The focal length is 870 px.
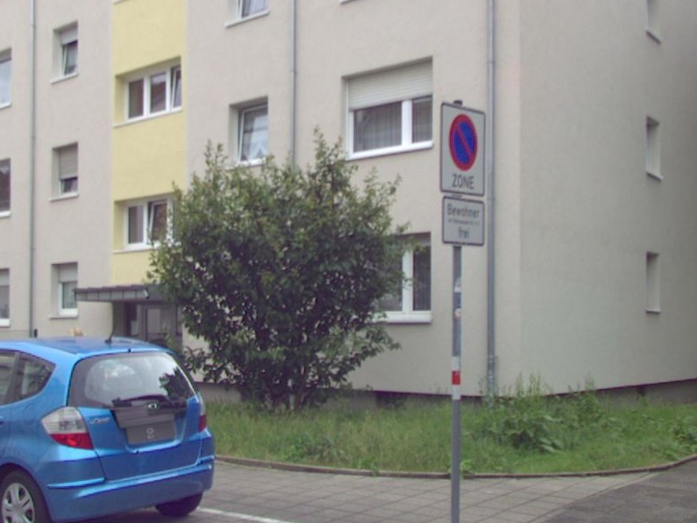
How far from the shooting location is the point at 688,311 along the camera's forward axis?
20825 millimetres

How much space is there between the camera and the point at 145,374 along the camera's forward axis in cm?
719

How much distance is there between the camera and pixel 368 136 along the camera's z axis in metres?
16.0

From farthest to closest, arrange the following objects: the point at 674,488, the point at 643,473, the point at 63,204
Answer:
the point at 63,204 → the point at 643,473 → the point at 674,488

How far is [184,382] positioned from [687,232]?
54.8ft

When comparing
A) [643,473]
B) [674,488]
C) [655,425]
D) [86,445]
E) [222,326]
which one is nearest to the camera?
[86,445]

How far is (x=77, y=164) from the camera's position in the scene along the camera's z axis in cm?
1968

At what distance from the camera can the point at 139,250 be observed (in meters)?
18.7

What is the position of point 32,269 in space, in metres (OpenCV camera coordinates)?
(-7.63, 0.16, 20.34)

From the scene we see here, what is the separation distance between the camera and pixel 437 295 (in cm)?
1426

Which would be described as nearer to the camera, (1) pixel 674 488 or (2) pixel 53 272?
(1) pixel 674 488

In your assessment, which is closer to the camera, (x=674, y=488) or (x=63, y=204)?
(x=674, y=488)

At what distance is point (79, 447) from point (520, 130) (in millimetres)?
9560

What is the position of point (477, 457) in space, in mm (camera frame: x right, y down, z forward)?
(1355, 2049, 9554)

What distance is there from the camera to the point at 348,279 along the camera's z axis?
39.2 feet

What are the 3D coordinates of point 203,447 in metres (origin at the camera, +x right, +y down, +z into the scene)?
(-1.09, 1.36, 6.48)

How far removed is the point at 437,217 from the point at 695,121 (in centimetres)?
1016

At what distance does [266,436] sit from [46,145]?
41.5ft

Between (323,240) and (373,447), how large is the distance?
286 centimetres

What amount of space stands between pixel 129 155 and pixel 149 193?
1076 mm

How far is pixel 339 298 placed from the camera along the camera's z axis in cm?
1231

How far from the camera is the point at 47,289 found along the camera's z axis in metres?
20.0

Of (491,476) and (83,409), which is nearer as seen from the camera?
(83,409)
